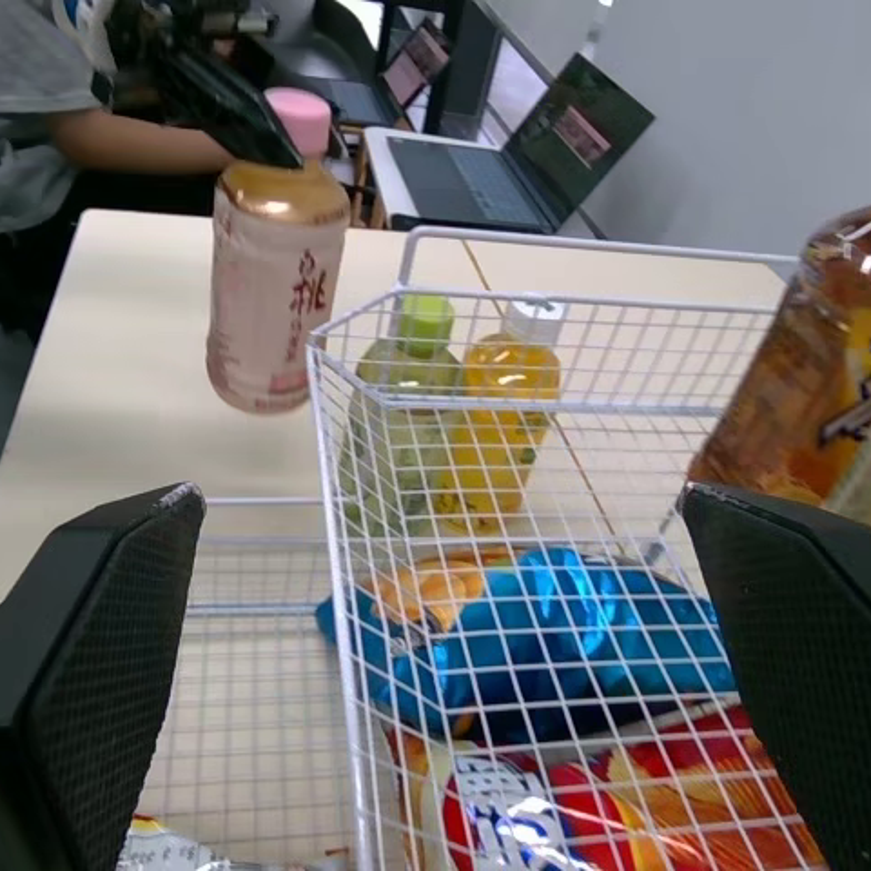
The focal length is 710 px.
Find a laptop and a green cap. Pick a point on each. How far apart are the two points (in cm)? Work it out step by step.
Laptop: at (525, 189), depth ≈ 113.0 cm
Green cap: at (423, 322), depth ≈ 34.0 cm
Difference in the image plane ≈ 39.7 cm
Depth difference = 113.0 - 34.0 = 79.0 cm
Total distance = √(difference in the image plane² + depth difference²) = √(39.7² + 79.0²) = 88.4 cm
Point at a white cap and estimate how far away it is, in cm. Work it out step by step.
Pixel: (532, 322)
Opposite edges: (503, 323), (561, 323)
Size in the image = 561 - 503 = 58 px
True size ≈ 3.0 cm
Distance from the camera = focal length · true size / size in the image = 710 · 3.0 / 58 = 36.7 cm
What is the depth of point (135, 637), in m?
0.075
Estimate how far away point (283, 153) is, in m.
0.303
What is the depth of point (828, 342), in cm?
21.0
